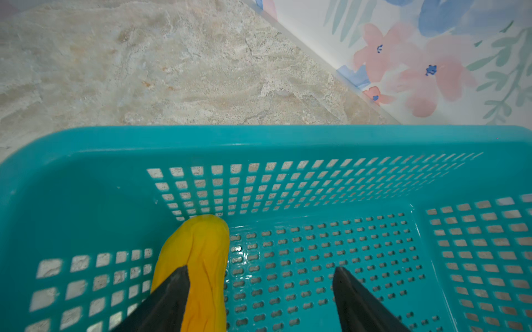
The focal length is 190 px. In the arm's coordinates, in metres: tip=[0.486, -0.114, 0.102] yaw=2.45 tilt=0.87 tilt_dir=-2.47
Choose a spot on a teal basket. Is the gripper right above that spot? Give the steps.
Teal basket: at (405, 204)
Going straight down, the gripper lands at: (240, 262)
Gap right in the picture ≈ 0.195 m
Gap up in the picture ≈ 0.055 m
Picture right, in the arm's axes = (cos(yaw), sin(yaw)) = (cos(2.45), sin(2.45)) = (-0.770, 0.638)
Picture up, in the arm's axes = (-sin(yaw), cos(yaw)) = (-0.638, -0.770)
Move = gap right × picture right + gap up × picture up = 0.195 × (-0.770, 0.638) + 0.055 × (-0.638, -0.770) = (-0.185, 0.082) m
New position = tip + move = (0.486, -0.114) + (-0.185, 0.082) = (0.301, -0.032) m
Distance to move = √((-0.185)² + 0.082²) = 0.202 m
Lined up (within 0.02 m)? 0.202 ≥ 0.02, so no
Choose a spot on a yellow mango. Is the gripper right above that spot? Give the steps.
Yellow mango: at (196, 247)
Going straight down, the gripper lands at: (240, 262)
Gap right in the picture ≈ -0.037 m
Gap up in the picture ≈ 0.012 m
Picture right, in the arm's axes = (cos(yaw), sin(yaw)) = (cos(2.45), sin(2.45)) = (-0.770, 0.638)
Picture up, in the arm's axes = (-sin(yaw), cos(yaw)) = (-0.638, -0.770)
Move = gap right × picture right + gap up × picture up = -0.037 × (-0.770, 0.638) + 0.012 × (-0.638, -0.770) = (0.021, -0.033) m
New position = tip + move = (0.486, -0.114) + (0.021, -0.033) = (0.507, -0.147) m
Distance to move = √(0.021² + (-0.033)²) = 0.039 m
Lined up (within 0.02 m)? 0.039 ≥ 0.02, so no
